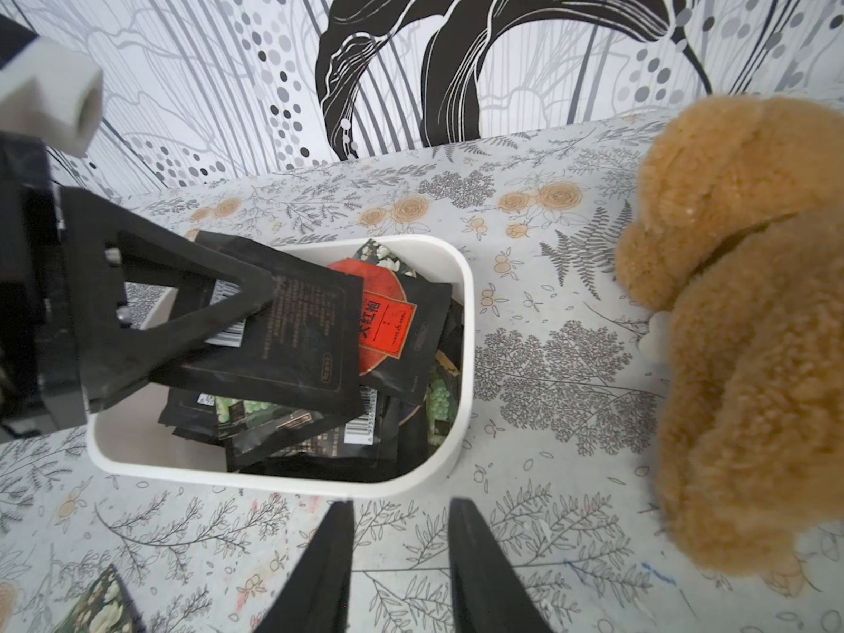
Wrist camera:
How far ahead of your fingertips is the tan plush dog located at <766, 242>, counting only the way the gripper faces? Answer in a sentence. The axial distance from the jaws to the tan plush dog located at <766, 242> is 3.5 inches.
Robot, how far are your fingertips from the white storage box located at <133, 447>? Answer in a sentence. Measured at the fingertips, my distance to the white storage box located at <133, 447> is 9.0 inches.
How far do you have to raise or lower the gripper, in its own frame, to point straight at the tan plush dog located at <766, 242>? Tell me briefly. It's 1.8 inches up.
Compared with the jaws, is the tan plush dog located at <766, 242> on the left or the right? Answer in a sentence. Measured against the claw, the tan plush dog located at <766, 242> lies right.
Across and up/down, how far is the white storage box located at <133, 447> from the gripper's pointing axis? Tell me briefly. You'd move 7.1 inches to the left and 3.5 inches down.
